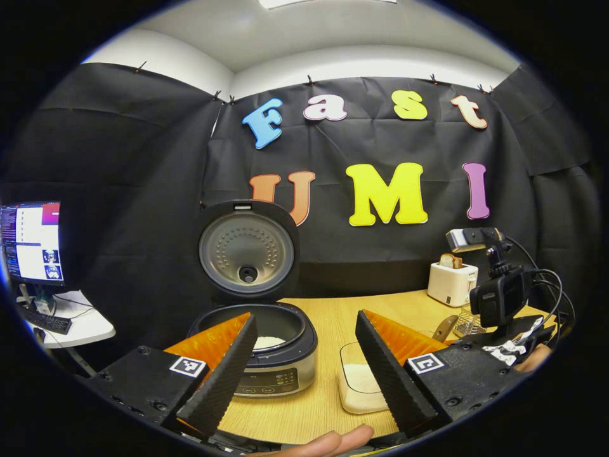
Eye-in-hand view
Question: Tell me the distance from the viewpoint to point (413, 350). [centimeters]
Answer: Approx. 7.5 cm

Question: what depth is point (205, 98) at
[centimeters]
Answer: Approx. 84.4 cm

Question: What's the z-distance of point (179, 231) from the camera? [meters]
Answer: Approx. 0.812 m

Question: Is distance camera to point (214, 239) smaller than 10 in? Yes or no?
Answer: No

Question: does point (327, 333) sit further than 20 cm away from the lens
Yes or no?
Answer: Yes

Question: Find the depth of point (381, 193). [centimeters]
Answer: Approx. 75.2 cm

